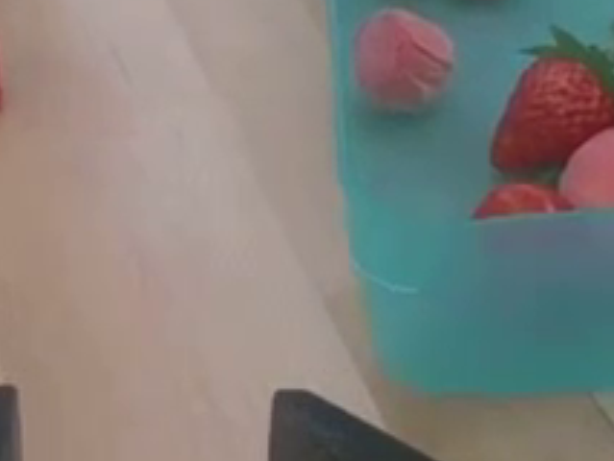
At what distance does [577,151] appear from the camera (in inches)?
11.09

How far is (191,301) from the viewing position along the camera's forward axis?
0.28 metres

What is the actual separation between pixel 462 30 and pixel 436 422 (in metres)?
0.17

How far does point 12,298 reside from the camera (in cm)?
28.1

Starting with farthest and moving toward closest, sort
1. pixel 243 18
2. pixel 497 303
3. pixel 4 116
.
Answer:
pixel 243 18 > pixel 4 116 > pixel 497 303

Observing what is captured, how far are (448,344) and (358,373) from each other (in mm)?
31

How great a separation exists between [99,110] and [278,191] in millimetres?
85

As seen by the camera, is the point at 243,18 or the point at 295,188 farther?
the point at 243,18

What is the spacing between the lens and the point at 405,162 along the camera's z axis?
1.026 feet

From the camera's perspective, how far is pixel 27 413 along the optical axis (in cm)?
24.9

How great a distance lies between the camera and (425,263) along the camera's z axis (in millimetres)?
212

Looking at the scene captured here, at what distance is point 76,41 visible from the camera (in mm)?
383

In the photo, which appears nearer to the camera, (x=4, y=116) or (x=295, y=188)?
(x=295, y=188)

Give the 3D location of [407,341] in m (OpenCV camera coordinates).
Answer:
(0.023, 0.027, 0.236)

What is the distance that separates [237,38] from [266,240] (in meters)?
0.11

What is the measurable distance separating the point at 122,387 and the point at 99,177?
9.3 cm

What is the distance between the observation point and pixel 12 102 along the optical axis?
35.6 centimetres

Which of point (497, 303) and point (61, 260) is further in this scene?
point (61, 260)

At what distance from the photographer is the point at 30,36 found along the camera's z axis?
1.280 ft

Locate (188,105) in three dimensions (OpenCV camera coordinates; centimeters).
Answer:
(-4.3, -4.6, 34.5)

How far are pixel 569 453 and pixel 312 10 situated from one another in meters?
0.21

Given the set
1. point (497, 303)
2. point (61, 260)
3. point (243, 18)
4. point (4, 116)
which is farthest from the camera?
point (243, 18)

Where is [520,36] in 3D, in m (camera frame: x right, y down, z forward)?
(0.070, -0.067, 0.356)
